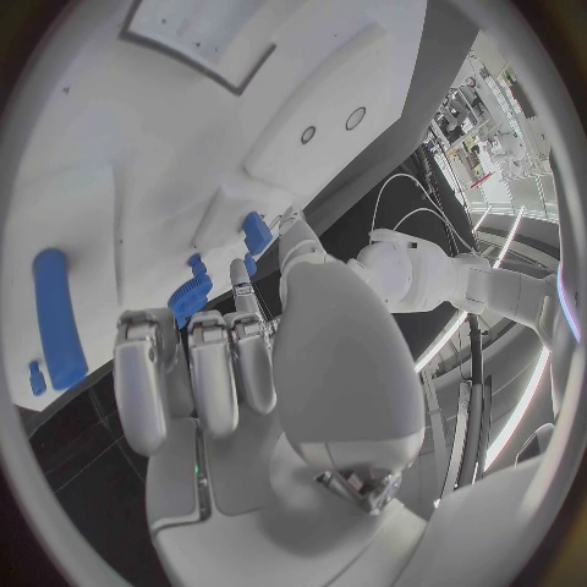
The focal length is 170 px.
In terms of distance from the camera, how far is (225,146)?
73 mm

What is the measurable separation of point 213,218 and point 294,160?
2.85 inches

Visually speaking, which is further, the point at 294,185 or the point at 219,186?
the point at 294,185

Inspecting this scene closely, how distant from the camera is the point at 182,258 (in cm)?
13.0

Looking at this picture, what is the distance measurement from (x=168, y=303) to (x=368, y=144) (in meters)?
0.312

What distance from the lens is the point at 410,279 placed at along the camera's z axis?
0.651 feet

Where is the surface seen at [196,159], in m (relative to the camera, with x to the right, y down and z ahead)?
(-0.047, -0.055, 0.066)

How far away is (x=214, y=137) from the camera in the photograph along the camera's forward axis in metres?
0.064

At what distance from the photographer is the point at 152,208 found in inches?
2.59

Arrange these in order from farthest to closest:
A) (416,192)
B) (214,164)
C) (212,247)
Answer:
1. (416,192)
2. (212,247)
3. (214,164)

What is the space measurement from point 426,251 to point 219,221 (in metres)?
0.314

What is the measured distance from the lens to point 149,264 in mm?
96

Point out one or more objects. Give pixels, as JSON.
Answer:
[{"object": "long blue rounded bar", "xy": [55, 318]}]

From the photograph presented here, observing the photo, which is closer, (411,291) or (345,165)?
(345,165)

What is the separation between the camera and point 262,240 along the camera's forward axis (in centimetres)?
13.5

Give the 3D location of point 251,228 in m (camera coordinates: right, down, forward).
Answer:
(-0.032, -0.046, 0.140)

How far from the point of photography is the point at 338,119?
0.097 metres

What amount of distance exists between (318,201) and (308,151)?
0.166m
